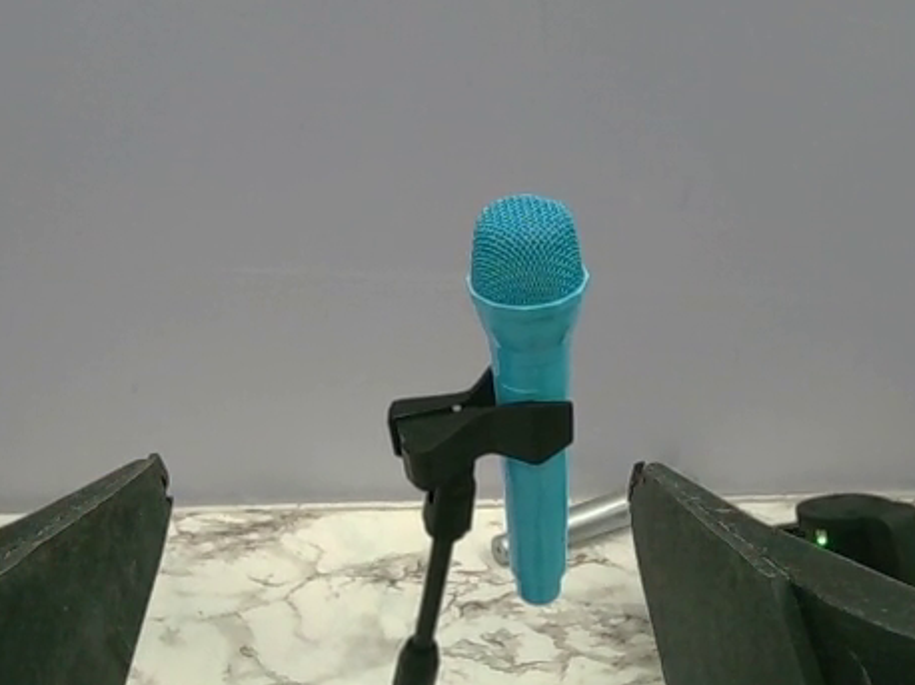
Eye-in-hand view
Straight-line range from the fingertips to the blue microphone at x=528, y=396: 8 inches.
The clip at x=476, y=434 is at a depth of 14 inches.
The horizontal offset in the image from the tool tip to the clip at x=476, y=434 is 1 inch to the right.
